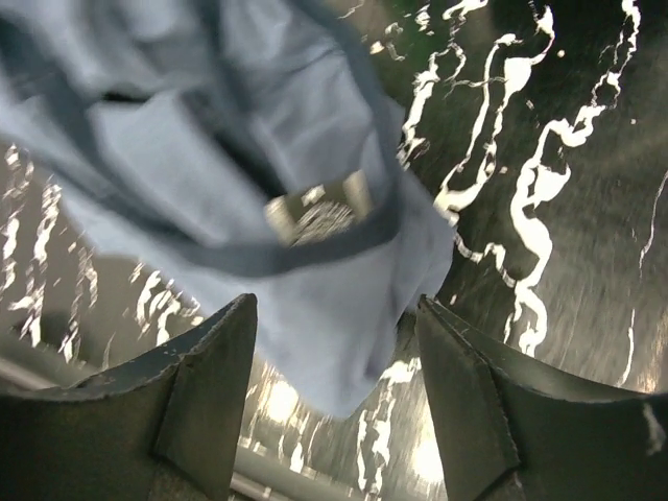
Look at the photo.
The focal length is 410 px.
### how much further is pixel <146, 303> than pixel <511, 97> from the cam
The additional distance from the camera to pixel <146, 303>, beyond pixel <511, 97>, is 6.6 cm.

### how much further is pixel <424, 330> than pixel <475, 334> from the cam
The additional distance from the camera to pixel <424, 330>, beyond pixel <475, 334>, is 3.2 cm.

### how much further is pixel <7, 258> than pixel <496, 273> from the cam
The additional distance from the camera to pixel <7, 258>, beyond pixel <496, 273>, is 10.3 cm.

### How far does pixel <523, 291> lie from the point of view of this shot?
The distance between the camera and pixel <523, 291> comes out to 21.3 cm.

